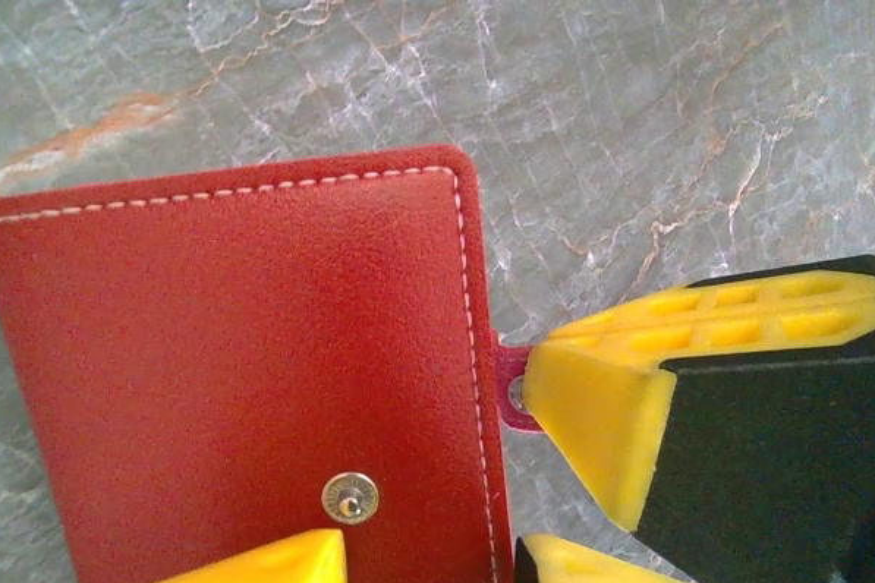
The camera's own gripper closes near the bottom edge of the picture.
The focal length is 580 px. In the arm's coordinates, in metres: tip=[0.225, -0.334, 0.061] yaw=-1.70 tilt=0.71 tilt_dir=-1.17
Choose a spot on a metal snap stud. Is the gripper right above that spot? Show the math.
Metal snap stud: pixel (351, 500)
Spot straight below the gripper: (415, 556)
Offset right in the picture ≈ -0.009 m
Offset up in the picture ≈ 0.010 m
Picture right, in the arm's axes = (cos(yaw), sin(yaw)) = (cos(-1.70), sin(-1.70)) = (-0.129, -0.992)
Picture up, in the arm's axes = (-sin(yaw), cos(yaw)) = (0.992, -0.129)
Move = offset right · picture right + offset up · picture up = -0.009 · (-0.129, -0.992) + 0.010 · (0.992, -0.129) = (0.011, 0.008) m
New position = tip + move = (0.225, -0.334) + (0.011, 0.008) = (0.236, -0.326) m
Length of the move = √(0.011² + 0.008²) = 0.014 m
Lined up (within 0.02 m)? 0.014 < 0.02, so yes
